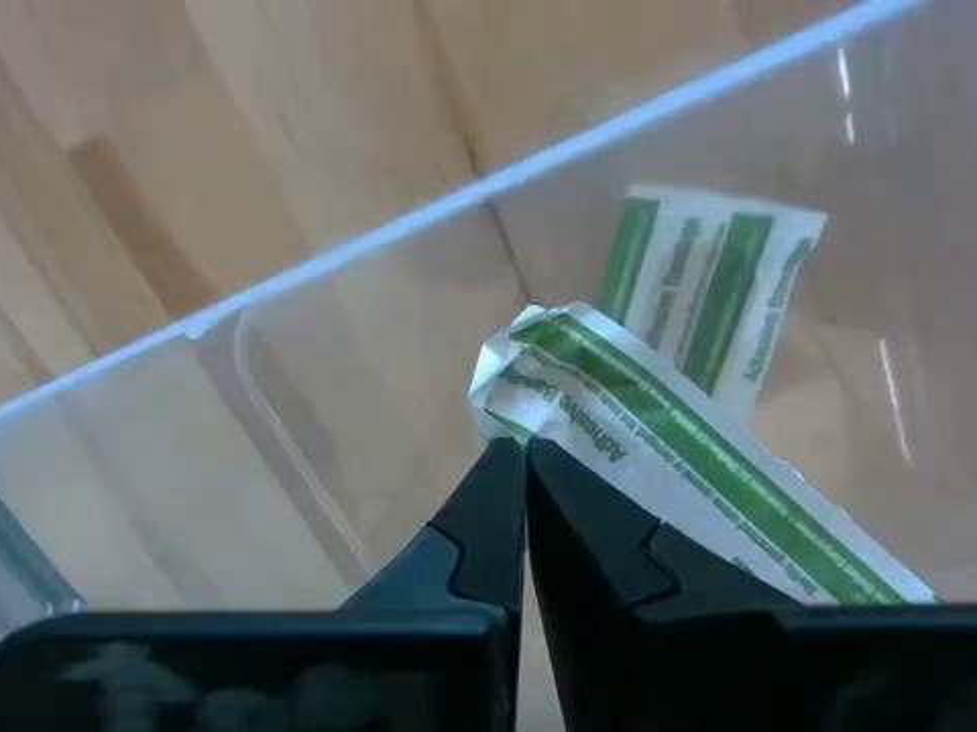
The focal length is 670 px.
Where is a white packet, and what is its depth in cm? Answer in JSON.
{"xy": [575, 387], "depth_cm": 10.9}
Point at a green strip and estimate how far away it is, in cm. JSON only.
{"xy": [556, 336], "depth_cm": 11.0}
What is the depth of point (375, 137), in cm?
12.8
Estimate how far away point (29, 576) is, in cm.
21.7
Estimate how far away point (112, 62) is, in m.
0.13
